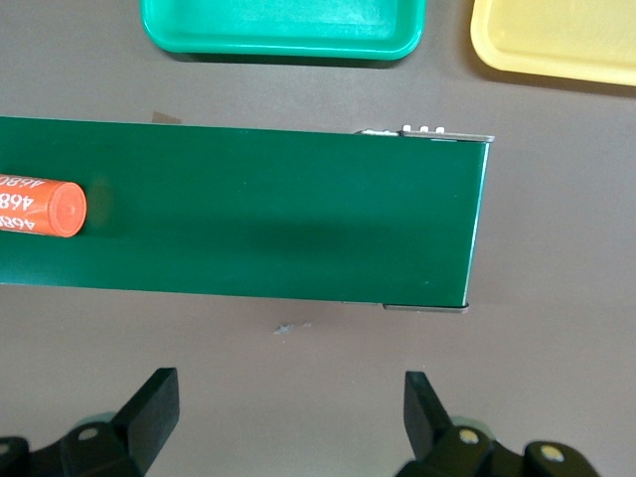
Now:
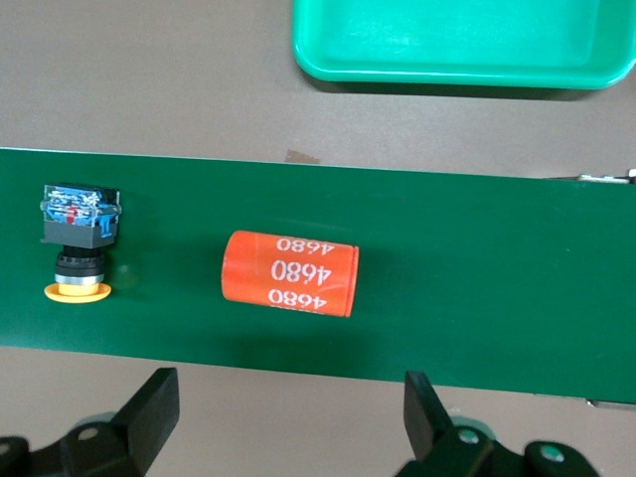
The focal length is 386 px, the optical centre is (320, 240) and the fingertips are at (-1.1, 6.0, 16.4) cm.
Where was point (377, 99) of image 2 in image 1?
[224, 68]
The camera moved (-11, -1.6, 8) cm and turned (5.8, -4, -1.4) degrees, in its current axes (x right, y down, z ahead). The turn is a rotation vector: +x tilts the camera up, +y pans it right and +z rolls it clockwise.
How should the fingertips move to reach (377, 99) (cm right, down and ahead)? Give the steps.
Same point in image 1: (224, 68)
Lens distortion: small
Without the rotation = (224, 68) rotated by (-5.8, 4, 1.4) degrees = (259, 113)
Parallax in x = 259 − 377 = -118 px
Pixels from centre = 259 − 320 = -61 px
Depth = (focal length × move right − pixels from centre × move ahead) ÷ parallax = (386 × (-11) − (-61) × 8) ÷ (-118) = (-4246 − (-488)) ÷ (-118) = -3758 ÷ (-118) = 31.8 cm
Right of the camera = (x − centre x) × depth ÷ focal length = (377 − 320) × 31.8 ÷ 386 = 4.7 cm
Down from the camera = (y − centre y) × depth ÷ focal length = (99 − 240) × 31.8 ÷ 386 = -11.6 cm
Offset = (right, down, depth) − fingertips = (4.7, -11.6, 31.8) − (-1.1, 6.0, 16.4) = (5.8, -17.6, 15.4) cm
Between the fingers? no
